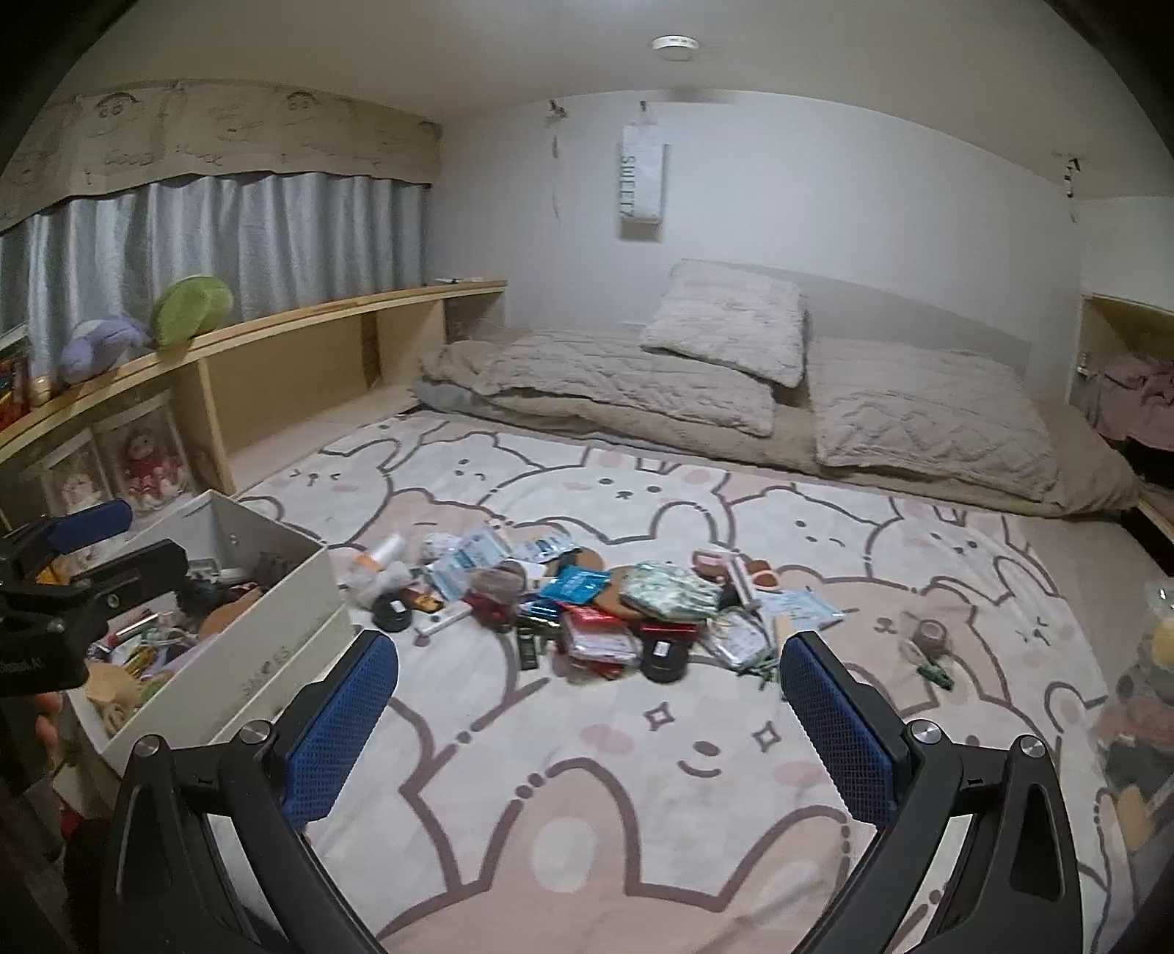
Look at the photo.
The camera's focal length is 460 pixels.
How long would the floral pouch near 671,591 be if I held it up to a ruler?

4.3 inches

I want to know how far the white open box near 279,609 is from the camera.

12.9 inches

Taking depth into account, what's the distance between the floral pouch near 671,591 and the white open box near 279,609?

15.2 inches

